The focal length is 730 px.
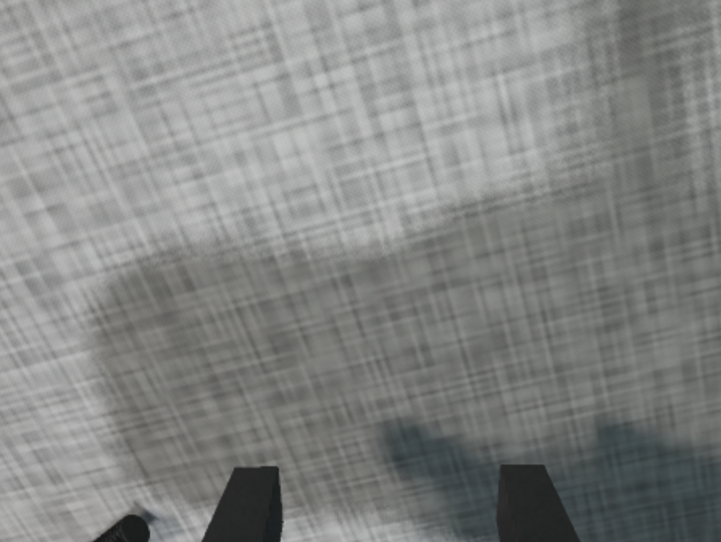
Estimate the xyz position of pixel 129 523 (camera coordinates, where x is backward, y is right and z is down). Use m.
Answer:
(-0.162, -0.051, 0.055)

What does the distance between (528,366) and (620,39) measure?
0.212 ft

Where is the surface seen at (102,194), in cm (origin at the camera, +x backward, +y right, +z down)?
(-13.4, -4.7, -1.4)

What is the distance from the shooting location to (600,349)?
0.144 meters

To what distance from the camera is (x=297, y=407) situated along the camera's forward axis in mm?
154

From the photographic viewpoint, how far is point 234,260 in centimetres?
13.9

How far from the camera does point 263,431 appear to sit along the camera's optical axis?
0.515ft

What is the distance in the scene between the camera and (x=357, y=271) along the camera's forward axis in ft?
0.455

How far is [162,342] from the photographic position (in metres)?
0.148

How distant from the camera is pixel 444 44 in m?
0.119

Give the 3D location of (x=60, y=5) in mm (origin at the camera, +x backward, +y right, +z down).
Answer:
(-120, -49, -43)

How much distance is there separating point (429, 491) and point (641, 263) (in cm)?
6.8

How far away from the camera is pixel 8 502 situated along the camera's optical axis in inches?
6.65

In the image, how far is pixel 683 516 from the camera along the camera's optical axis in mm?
163
